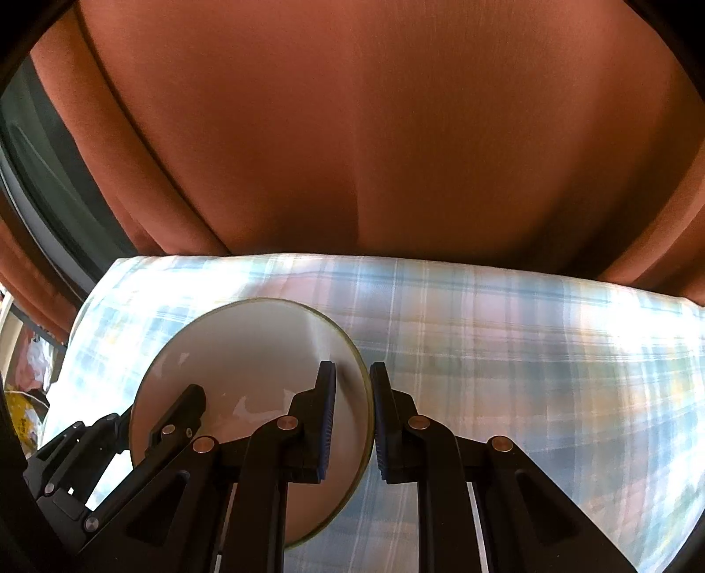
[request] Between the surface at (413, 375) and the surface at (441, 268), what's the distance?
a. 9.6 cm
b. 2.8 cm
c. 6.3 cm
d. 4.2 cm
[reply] a.
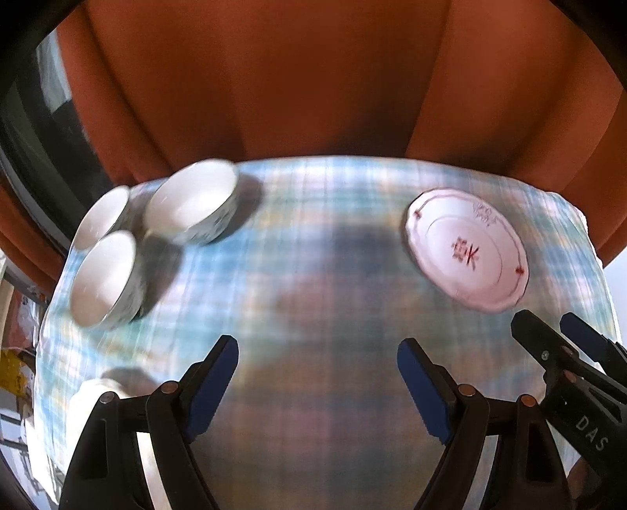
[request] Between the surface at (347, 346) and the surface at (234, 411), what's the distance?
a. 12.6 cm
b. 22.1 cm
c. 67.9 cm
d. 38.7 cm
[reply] a.
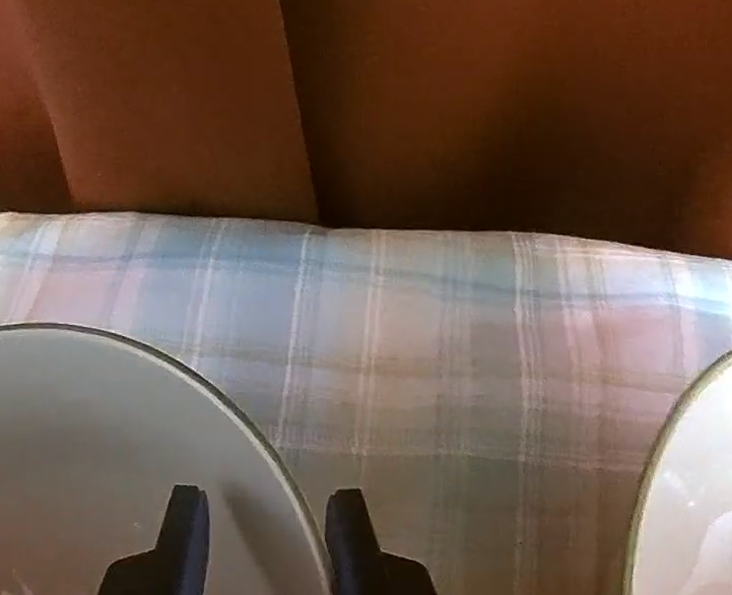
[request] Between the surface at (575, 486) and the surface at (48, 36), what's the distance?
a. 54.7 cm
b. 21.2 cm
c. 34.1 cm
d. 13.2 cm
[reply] b.
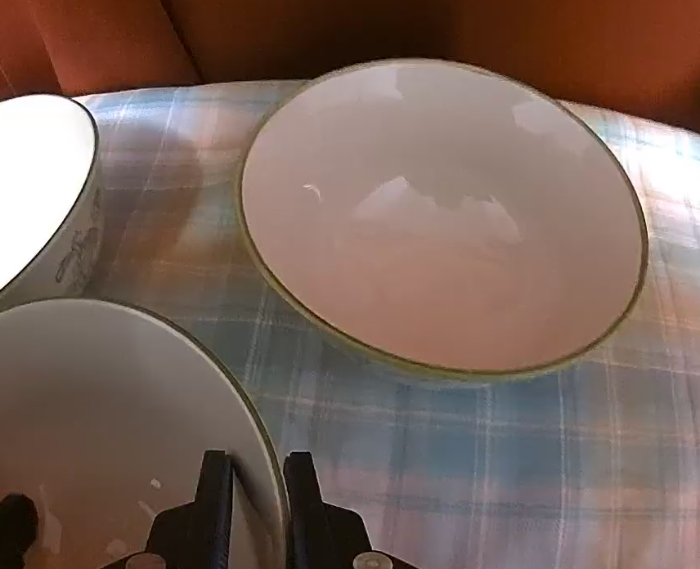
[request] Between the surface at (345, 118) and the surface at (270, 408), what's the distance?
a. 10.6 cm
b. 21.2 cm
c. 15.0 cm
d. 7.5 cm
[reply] a.
